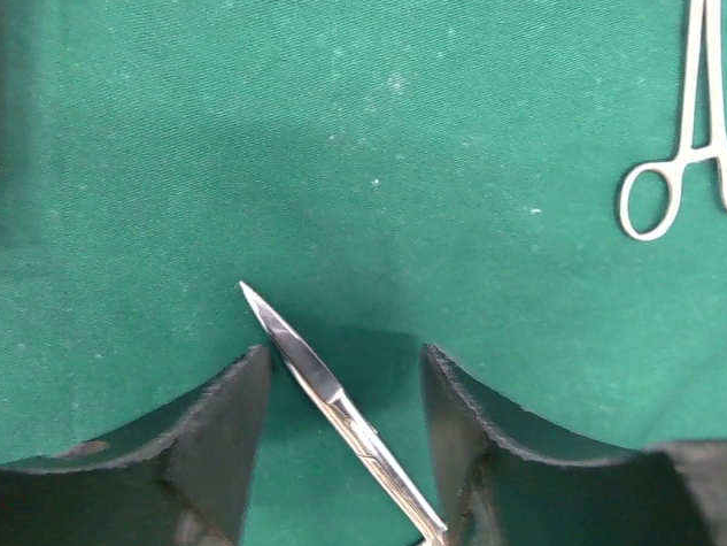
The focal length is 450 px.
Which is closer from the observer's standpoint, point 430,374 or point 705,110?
point 430,374

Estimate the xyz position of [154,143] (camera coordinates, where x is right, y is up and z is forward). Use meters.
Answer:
(-0.061, 0.038, 0.132)

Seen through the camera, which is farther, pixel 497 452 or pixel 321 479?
pixel 321 479

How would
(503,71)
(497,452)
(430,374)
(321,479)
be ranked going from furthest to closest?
(321,479)
(503,71)
(430,374)
(497,452)

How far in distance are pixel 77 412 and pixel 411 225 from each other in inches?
4.94

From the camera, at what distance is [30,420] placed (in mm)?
143

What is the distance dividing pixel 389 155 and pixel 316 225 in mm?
33

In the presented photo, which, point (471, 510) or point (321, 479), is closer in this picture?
point (471, 510)

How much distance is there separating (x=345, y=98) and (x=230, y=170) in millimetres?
42

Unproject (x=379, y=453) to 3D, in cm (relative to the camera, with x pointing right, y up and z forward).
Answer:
(0.6, -6.8, 16.7)

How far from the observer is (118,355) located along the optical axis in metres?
0.14

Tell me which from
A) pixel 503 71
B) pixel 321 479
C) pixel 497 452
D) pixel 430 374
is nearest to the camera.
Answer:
pixel 497 452

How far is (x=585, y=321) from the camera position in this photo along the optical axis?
173 millimetres

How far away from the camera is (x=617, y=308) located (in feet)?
0.57

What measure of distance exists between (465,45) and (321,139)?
0.06 m

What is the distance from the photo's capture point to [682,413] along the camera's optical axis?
19.2 cm

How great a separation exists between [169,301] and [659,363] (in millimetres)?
193

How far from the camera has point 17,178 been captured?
127mm

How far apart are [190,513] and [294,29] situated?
4.97 inches

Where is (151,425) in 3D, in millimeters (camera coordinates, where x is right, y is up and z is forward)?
(-40, -28, 83)

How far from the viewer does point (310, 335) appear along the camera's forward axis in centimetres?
15.4

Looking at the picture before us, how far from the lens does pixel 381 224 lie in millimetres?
150

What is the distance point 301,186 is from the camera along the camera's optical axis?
14.2 cm
